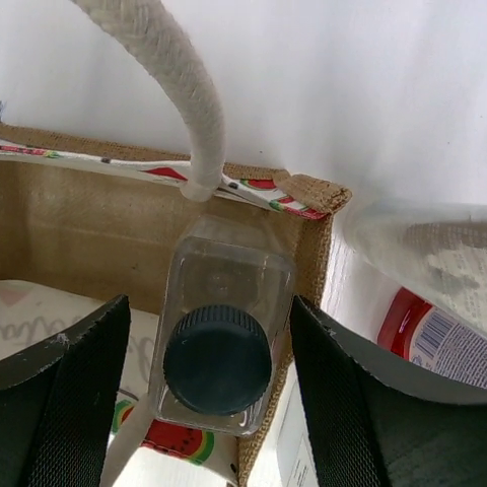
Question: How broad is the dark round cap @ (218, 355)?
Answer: 3.5 centimeters.

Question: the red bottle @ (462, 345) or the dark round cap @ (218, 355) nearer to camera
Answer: The dark round cap.

